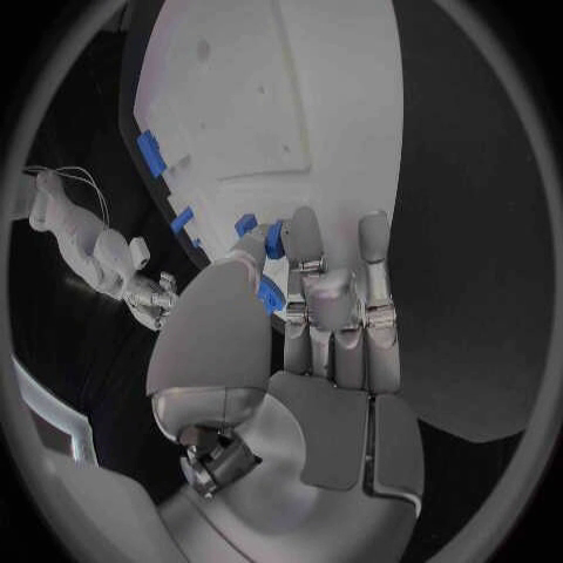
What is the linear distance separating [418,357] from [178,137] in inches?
13.06

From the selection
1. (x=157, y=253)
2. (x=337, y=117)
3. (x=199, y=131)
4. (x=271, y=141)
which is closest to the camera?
(x=337, y=117)

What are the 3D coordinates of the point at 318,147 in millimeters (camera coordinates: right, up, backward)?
(20, 61, -76)

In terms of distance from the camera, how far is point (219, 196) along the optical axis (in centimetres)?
15.7

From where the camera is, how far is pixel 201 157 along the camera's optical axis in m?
0.132

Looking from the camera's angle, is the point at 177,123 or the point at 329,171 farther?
the point at 177,123

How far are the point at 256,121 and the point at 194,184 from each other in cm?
14.5

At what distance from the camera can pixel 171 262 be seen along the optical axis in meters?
1.084

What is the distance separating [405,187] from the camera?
65 millimetres

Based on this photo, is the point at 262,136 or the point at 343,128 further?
the point at 262,136

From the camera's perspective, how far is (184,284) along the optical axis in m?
1.018

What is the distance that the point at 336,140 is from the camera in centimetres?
6.8

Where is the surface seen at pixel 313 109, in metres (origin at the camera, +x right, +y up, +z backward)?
(0.016, 0.072, -0.063)

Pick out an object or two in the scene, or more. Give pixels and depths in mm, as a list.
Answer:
- board (257, 106): 69 mm

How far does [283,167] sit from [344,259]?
0.069m

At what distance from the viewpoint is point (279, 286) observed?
21.7 centimetres

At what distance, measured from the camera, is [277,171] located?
0.319 ft
